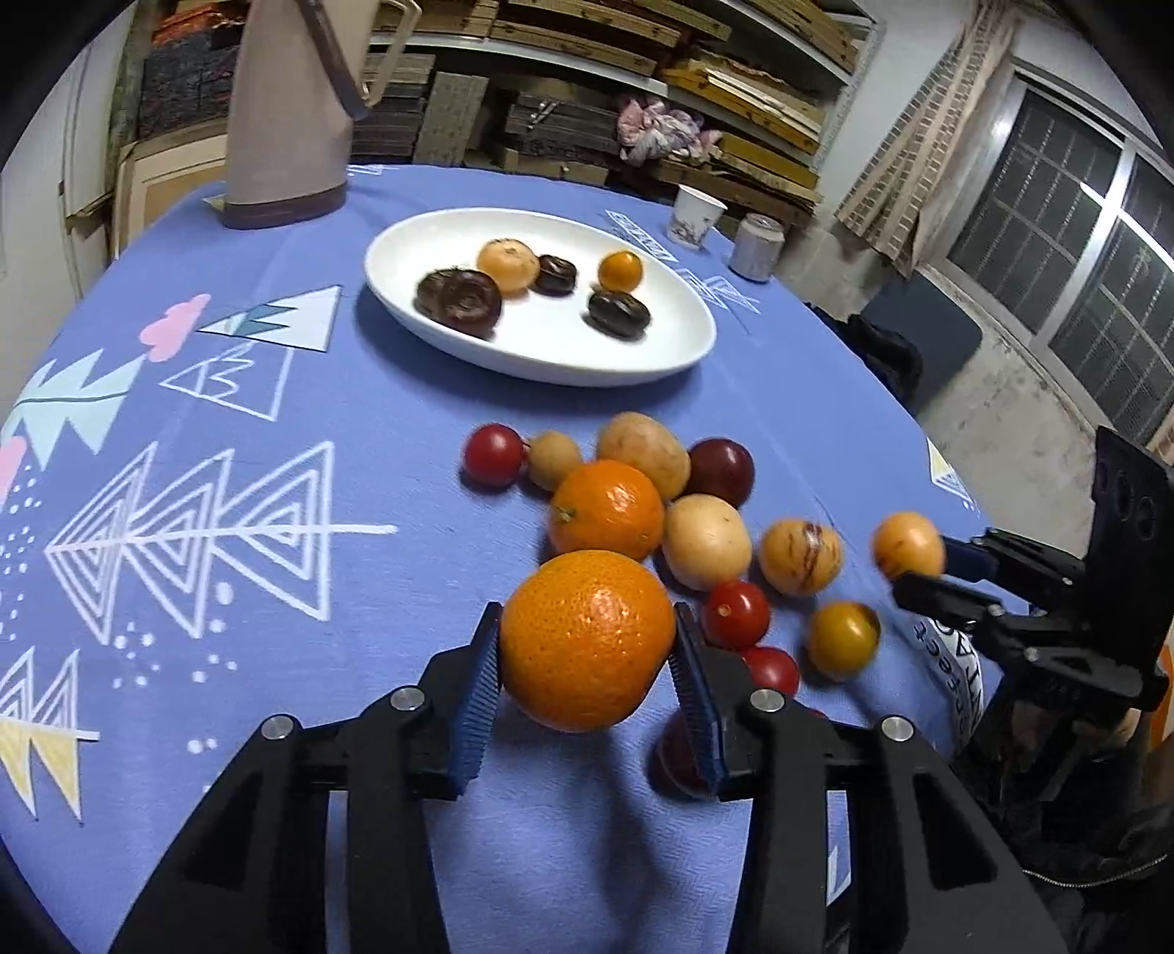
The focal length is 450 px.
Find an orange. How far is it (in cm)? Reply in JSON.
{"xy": [588, 630], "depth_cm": 9.4}
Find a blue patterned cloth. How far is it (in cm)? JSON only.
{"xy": [242, 525], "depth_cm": 14.7}
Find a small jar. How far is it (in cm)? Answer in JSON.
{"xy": [760, 236], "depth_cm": 50.8}
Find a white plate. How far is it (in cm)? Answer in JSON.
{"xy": [544, 339], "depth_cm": 28.0}
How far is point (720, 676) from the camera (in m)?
0.087
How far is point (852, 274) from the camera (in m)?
1.380
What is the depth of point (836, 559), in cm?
18.8
